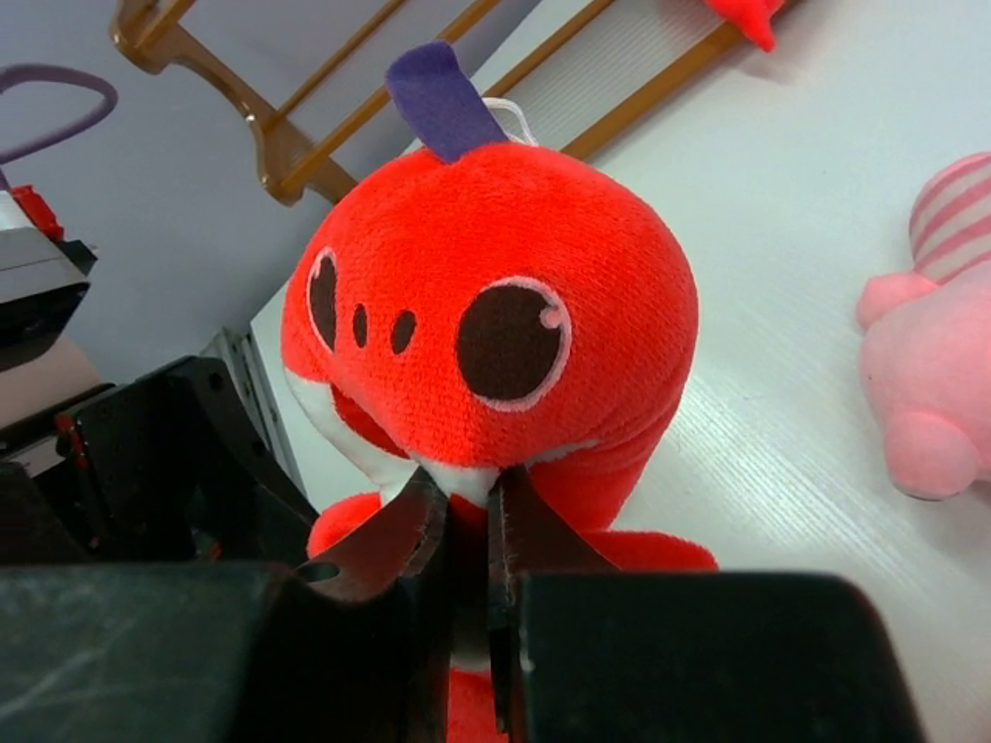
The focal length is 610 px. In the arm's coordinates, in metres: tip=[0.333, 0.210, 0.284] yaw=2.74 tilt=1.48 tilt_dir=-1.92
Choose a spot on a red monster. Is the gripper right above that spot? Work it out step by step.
Red monster: at (493, 310)
Where the gripper would land: (477, 455)
Offset right in the image ≈ 0.030 m
Offset up in the image ≈ 0.003 m
Image right, in the arm's axes = (cos(yaw), sin(yaw)) = (cos(2.74), sin(2.74)) = (-0.920, 0.391)
Image up, in the arm's axes = (-sin(yaw), cos(yaw)) = (-0.391, -0.920)
Move = offset right × image right + offset up × image up = 0.030 × (-0.920, 0.391) + 0.003 × (-0.391, -0.920) = (-0.029, 0.009) m
New position = tip + move = (0.333, 0.210) + (-0.029, 0.009) = (0.304, 0.219) m
Distance to move = √((-0.029)² + 0.009²) = 0.030 m
Lined up (within 0.02 m)? 0.030 ≥ 0.02, so no
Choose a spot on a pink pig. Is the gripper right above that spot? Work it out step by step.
Pink pig: at (923, 316)
Where the gripper would land: (477, 455)
Offset right in the image ≈ 0.126 m
Offset up in the image ≈ 0.109 m
Image right, in the arm's axes = (cos(yaw), sin(yaw)) = (cos(2.74), sin(2.74)) = (-0.920, 0.391)
Image up, in the arm's axes = (-sin(yaw), cos(yaw)) = (-0.391, -0.920)
Move = offset right × image right + offset up × image up = 0.126 × (-0.920, 0.391) + 0.109 × (-0.391, -0.920) = (-0.159, -0.051) m
New position = tip + move = (0.333, 0.210) + (-0.159, -0.051) = (0.174, 0.159) m
Distance to move = √((-0.159)² + (-0.051)²) = 0.167 m
Lined up (within 0.02 m)? 0.167 ≥ 0.02, so no
